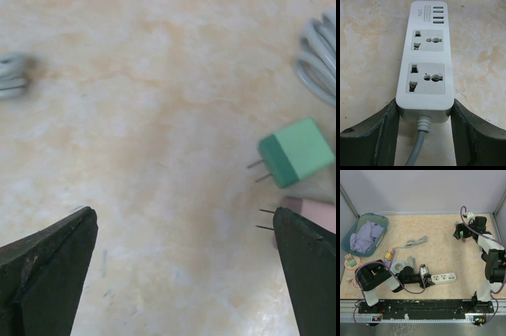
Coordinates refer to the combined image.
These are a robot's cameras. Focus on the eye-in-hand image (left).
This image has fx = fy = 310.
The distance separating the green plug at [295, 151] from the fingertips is 118 millimeters.
